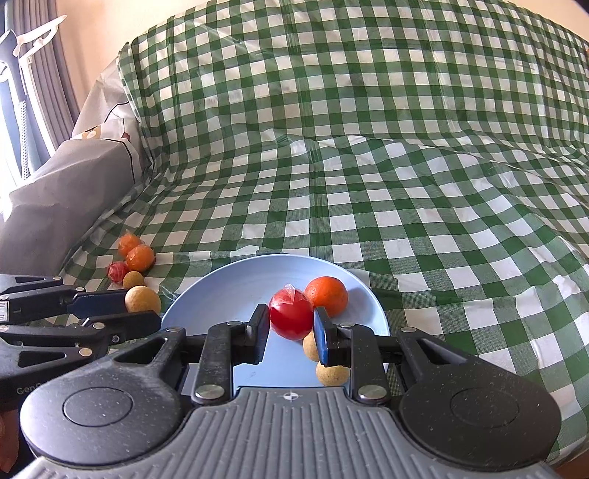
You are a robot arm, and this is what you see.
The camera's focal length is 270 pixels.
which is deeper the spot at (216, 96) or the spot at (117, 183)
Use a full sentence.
Of the spot at (216, 96) and the spot at (117, 183), the camera is farther from the spot at (216, 96).
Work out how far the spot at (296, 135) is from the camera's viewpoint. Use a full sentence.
Relative to the camera, the spot at (296, 135) sits at a depth of 545 mm.
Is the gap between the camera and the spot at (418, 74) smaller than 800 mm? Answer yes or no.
yes
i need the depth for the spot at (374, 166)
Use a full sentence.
The z-distance from the camera to the spot at (374, 166) is 471 mm.
